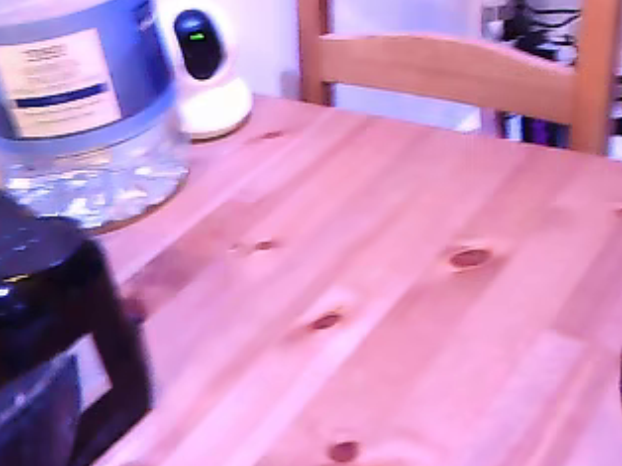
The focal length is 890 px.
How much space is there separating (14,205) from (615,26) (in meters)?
0.481

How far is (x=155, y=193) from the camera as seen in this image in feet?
2.311

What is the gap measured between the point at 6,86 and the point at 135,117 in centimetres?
9.2

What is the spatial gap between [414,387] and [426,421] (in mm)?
27

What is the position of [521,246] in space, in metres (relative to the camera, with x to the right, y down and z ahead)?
(0.141, 0.009, 0.599)

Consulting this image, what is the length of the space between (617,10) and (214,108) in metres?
0.343

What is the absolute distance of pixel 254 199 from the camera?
2.303 feet

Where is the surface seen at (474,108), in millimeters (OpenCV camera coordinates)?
(158, -121, 860)

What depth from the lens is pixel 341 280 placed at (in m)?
0.598

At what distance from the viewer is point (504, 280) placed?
57.2 cm

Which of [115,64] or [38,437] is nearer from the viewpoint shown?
[38,437]

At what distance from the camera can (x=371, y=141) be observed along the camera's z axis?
75.1cm

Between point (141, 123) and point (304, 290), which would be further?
point (141, 123)

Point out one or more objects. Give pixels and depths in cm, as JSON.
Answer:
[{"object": "wooden chair", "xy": [462, 14], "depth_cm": 135.9}]

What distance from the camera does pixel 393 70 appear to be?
0.863 m

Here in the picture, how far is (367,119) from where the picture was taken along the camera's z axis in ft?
2.563

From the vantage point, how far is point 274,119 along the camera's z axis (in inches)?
31.88

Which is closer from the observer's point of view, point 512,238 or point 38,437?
point 38,437
